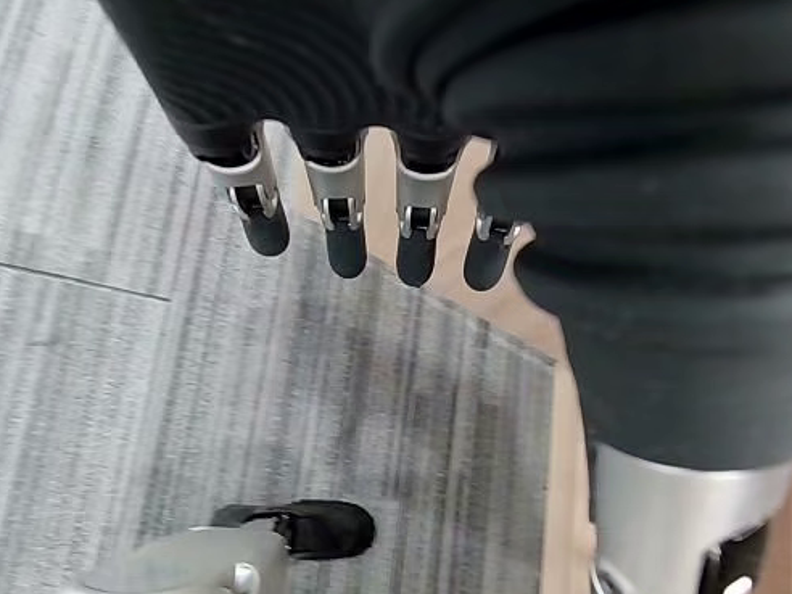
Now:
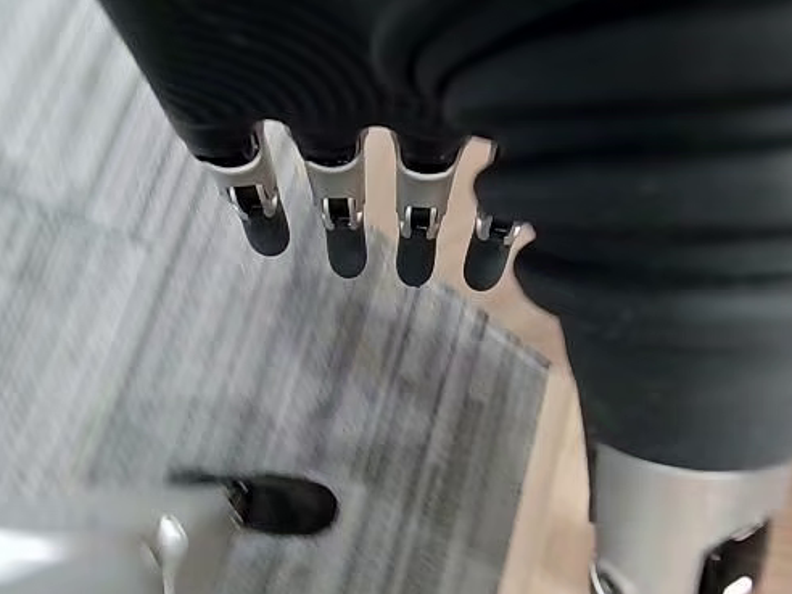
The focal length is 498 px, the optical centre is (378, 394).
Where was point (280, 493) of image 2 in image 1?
[319, 518]
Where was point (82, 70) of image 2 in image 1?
[85, 143]
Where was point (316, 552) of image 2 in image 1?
[362, 572]
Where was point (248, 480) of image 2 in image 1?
[288, 509]
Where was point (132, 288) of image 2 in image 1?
[157, 342]
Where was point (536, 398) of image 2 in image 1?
[552, 394]
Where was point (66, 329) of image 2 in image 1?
[101, 389]
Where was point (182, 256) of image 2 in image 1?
[200, 305]
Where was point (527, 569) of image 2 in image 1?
[566, 561]
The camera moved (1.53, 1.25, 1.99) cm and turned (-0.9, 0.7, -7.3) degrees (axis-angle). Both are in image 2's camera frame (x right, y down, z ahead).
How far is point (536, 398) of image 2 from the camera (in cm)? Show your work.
Same point in image 1: (552, 394)
Lens distortion: small
With the camera's turn undone = (552, 394) rotated by (0.9, -0.7, 7.3) degrees = (544, 408)
Parallax in y = 408 - 398 = 10 px
Pixels from centre = 408 - 394 = 14 px
Depth = (focal length * move down - pixels from centre * move ahead) / parallax = (498 * 1.25 - 14 * 1.99) / 10 = (622.5 - 27.86) / 10 = 594.64 / 10 = 59.5 cm
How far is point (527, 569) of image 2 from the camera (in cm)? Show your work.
Same point in image 1: (566, 561)
Lens distortion: small
With the camera's turn undone = (566, 561) rotated by (0.9, -0.7, 7.3) degrees = (536, 574)
Parallax in x = 536 - 527 = 9 px, too small to triangulate
Estimated depth ≈ 52.2 cm
